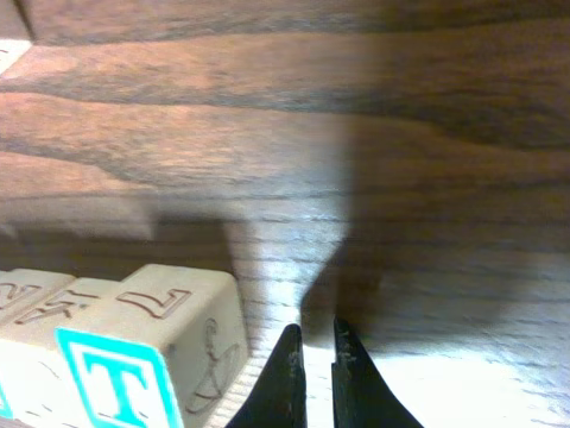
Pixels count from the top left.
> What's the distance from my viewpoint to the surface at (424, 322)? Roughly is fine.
85 millimetres
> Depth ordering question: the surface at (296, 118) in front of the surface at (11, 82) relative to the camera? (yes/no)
yes
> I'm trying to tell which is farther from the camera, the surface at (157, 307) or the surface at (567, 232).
the surface at (157, 307)
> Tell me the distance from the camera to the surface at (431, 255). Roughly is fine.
79 millimetres
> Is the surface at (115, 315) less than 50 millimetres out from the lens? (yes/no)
no
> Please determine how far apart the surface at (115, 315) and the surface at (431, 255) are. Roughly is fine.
73 millimetres
